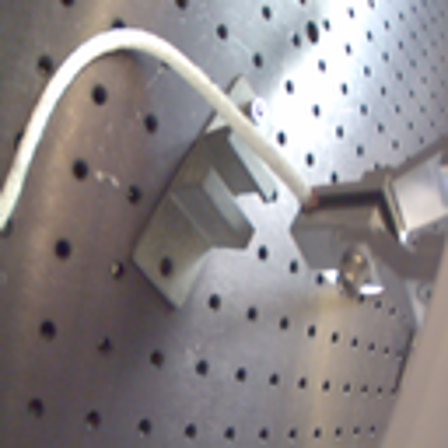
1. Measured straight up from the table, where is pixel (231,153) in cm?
2.4
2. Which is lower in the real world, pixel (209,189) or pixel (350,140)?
pixel (350,140)
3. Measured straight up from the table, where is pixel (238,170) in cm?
2.1
